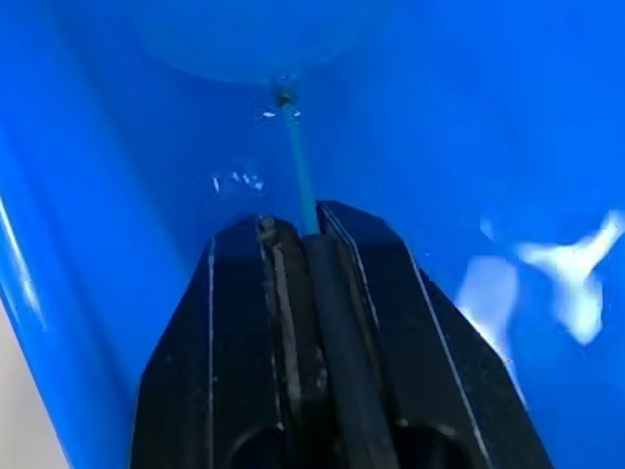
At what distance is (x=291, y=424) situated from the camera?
60 mm

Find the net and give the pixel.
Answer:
[265, 10]

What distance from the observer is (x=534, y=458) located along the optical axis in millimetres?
59

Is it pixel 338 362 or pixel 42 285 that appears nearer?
pixel 338 362

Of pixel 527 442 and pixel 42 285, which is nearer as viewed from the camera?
pixel 527 442

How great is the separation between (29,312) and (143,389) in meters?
0.035

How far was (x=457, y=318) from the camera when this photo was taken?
0.219 feet

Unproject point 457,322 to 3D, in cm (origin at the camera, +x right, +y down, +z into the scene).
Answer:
(1.4, 0.9, 6.7)

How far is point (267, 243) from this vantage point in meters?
0.078

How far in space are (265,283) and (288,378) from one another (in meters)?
0.012

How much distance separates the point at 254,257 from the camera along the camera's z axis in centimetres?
7.5

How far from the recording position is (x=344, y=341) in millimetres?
65

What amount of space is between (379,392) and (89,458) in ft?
0.138

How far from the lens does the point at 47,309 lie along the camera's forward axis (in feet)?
0.279

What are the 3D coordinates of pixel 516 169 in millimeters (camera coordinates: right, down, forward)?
(47, -15, 152)

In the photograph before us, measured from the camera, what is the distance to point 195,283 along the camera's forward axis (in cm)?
7.1
